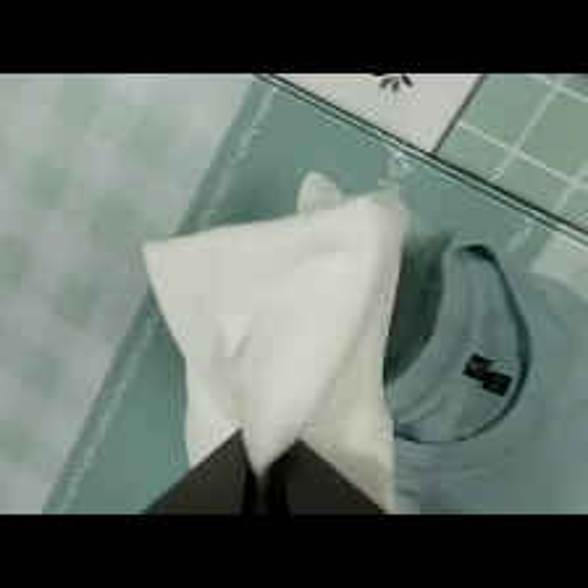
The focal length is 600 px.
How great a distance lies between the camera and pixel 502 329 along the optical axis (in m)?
0.456

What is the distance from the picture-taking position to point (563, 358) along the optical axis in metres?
0.444

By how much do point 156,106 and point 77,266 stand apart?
6.51 inches

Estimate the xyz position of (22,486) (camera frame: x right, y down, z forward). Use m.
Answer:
(-0.236, 0.162, 0.611)

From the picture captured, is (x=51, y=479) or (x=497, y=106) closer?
(x=497, y=106)

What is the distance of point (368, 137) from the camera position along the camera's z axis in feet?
1.591

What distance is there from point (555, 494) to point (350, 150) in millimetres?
310

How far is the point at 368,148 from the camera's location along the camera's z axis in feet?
1.595

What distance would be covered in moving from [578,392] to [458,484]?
0.113 meters

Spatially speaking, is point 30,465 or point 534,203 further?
point 30,465

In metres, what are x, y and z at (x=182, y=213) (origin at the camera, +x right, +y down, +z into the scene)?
(-0.065, -0.101, 0.540)

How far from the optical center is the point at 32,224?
58.4cm

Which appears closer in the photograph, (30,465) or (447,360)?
(447,360)

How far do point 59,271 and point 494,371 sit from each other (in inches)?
15.75

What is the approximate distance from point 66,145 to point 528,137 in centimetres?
40.0

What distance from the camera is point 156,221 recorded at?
1.797ft

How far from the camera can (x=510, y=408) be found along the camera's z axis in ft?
1.500

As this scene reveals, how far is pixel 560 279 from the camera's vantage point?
44.6 centimetres

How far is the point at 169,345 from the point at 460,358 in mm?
254

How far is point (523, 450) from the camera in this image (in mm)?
457

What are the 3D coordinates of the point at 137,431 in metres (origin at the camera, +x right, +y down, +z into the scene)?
(-0.111, 0.099, 0.570)
